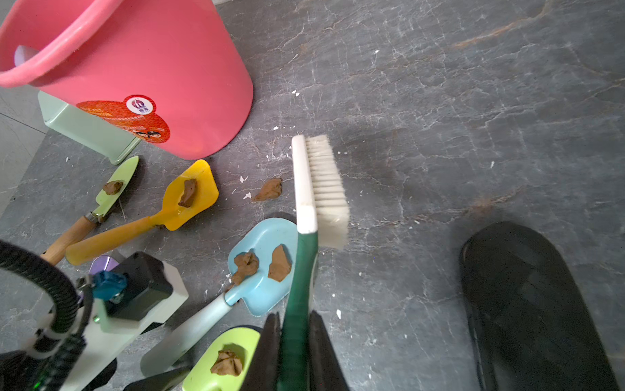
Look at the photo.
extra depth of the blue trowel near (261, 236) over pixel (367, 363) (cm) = 6
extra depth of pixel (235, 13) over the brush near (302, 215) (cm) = 30
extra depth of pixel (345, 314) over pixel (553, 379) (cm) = 7
